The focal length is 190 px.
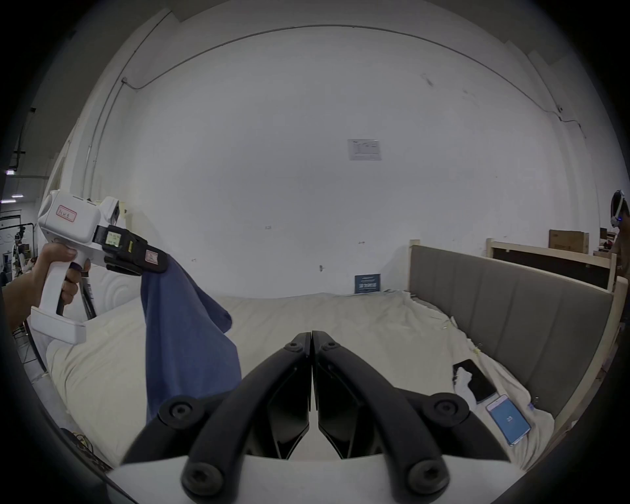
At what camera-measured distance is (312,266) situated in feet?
3.86

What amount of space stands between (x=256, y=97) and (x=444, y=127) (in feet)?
4.95

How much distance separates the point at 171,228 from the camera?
45.56 inches

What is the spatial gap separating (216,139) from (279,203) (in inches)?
28.81

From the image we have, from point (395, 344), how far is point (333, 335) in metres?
0.24

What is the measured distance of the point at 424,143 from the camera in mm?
1073

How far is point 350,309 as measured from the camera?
91.5 centimetres

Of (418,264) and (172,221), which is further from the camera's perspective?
(172,221)

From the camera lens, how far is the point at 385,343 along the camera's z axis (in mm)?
580

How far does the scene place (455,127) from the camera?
103.4cm

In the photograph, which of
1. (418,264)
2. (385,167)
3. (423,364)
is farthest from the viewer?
(385,167)

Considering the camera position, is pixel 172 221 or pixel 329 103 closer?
pixel 329 103

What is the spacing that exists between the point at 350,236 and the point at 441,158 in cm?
95.8

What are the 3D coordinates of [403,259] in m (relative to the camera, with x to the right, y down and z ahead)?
(0.592, 0.046, 1.169)

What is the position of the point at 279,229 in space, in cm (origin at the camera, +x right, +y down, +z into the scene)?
(-22.6, -14.5, 115.6)

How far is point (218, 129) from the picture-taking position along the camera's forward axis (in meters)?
1.08

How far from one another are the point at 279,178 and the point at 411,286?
110.8 centimetres

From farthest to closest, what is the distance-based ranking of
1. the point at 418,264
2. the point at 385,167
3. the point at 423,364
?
the point at 385,167 > the point at 418,264 > the point at 423,364

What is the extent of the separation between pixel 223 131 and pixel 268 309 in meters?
1.28

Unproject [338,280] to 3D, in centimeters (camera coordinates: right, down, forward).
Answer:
(15.2, 18.2, 118.5)

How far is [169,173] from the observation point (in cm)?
111.0

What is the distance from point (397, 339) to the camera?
58.9 cm

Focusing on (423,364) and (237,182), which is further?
(237,182)
